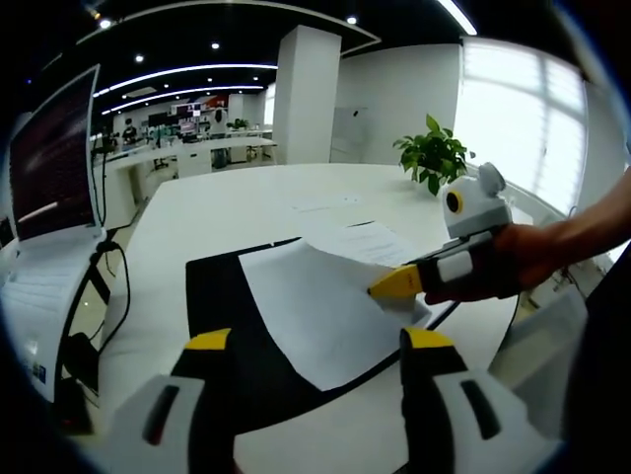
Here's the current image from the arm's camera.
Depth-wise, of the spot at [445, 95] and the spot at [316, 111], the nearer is the spot at [445, 95].
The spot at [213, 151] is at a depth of 12.5 feet.
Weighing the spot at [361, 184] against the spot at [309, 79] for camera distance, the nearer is the spot at [361, 184].
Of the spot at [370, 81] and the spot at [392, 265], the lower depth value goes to the spot at [392, 265].
